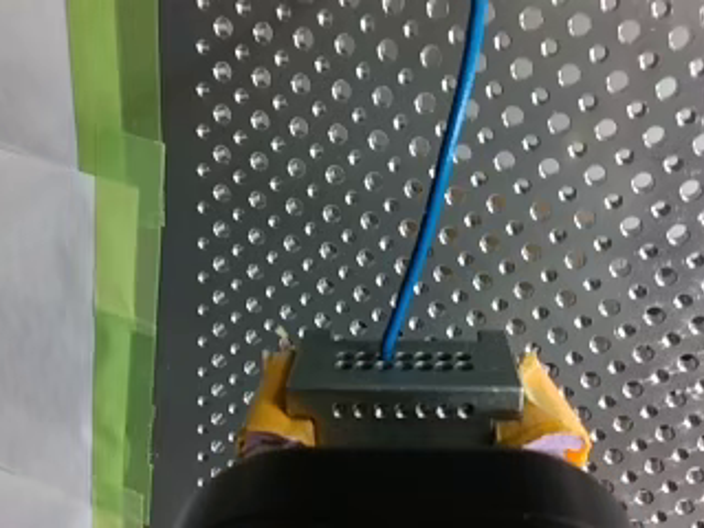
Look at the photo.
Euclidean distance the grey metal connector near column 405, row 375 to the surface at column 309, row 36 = 0.228 m
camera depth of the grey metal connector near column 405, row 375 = 0.119 m
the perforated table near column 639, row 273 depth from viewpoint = 0.296 m
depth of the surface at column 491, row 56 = 0.286 m
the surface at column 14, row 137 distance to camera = 0.377 m
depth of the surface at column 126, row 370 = 0.408 m
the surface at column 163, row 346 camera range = 0.393 m
